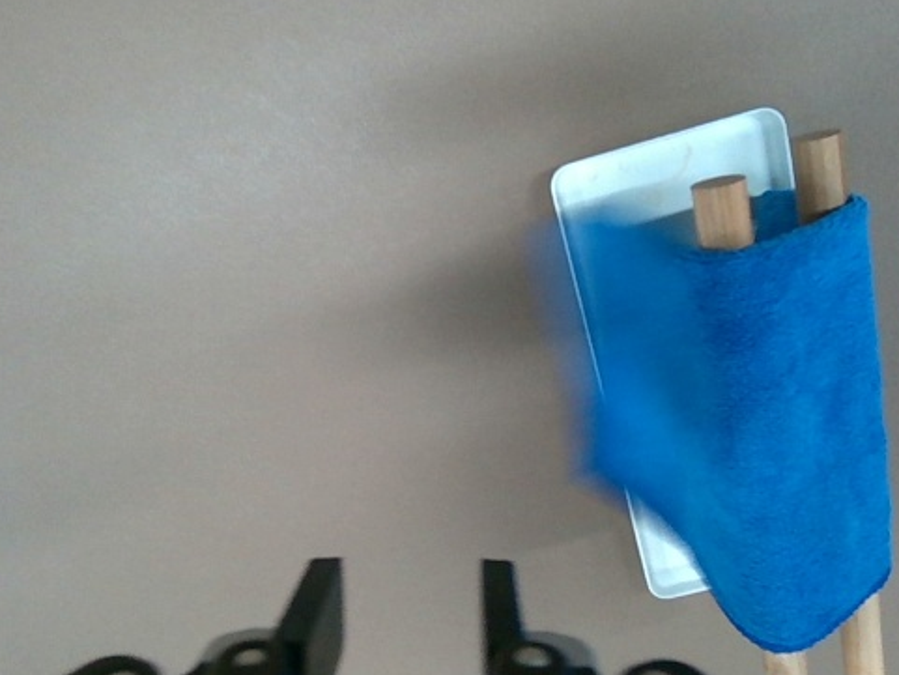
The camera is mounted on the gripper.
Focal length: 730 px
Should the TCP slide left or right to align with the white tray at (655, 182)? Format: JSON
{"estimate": "right"}
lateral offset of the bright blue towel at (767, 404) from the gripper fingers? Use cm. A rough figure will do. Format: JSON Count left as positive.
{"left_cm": -11}
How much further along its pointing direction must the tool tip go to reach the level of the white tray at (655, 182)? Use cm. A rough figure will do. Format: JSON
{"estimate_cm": 18}
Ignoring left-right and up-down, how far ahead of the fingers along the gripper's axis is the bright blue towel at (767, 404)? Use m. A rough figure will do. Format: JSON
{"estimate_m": 0.07}
